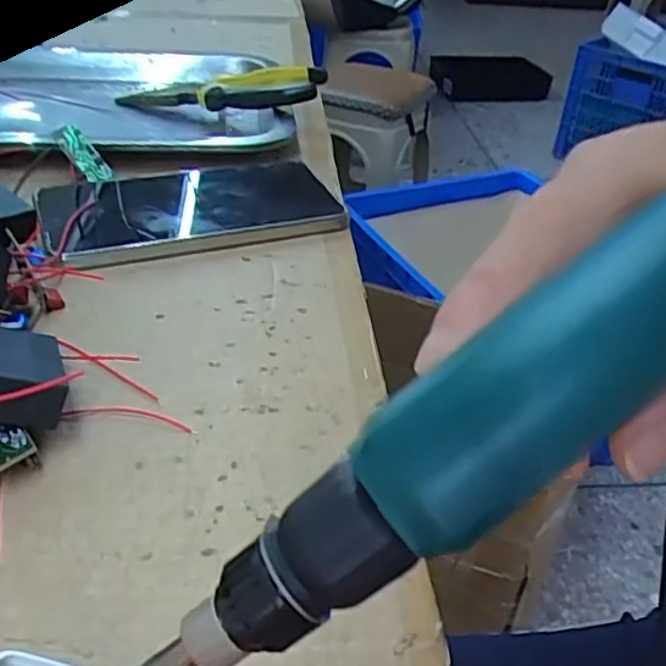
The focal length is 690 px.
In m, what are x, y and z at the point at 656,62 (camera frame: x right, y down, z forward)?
(1.073, -0.895, 2.300)

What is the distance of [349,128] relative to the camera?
65.04 inches

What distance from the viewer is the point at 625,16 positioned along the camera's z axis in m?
2.327

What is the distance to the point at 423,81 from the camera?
192.0 centimetres

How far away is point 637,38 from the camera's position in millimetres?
2320

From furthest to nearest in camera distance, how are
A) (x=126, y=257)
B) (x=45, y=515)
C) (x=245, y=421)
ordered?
(x=126, y=257), (x=245, y=421), (x=45, y=515)

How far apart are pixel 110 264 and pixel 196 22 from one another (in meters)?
0.585

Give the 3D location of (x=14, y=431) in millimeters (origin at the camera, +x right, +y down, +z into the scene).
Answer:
(-109, 34, 238)

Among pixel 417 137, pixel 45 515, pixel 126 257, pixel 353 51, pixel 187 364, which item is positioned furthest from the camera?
pixel 353 51

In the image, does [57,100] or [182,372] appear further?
[57,100]

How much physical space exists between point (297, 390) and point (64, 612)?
0.119m

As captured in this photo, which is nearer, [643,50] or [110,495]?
[110,495]

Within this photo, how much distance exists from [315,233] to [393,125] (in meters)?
1.300

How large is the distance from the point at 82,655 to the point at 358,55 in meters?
2.256

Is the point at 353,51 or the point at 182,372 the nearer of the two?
the point at 182,372

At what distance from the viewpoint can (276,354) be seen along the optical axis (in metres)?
0.304

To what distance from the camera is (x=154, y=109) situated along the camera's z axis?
53.3 centimetres

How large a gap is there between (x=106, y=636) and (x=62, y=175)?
31.2cm

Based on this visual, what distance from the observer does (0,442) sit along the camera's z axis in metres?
0.236

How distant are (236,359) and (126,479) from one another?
7.5cm

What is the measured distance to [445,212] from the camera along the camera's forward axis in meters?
1.535

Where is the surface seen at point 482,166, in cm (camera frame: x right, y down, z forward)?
(57.2, -63.7, 265.6)

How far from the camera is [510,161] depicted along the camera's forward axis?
8.703 ft
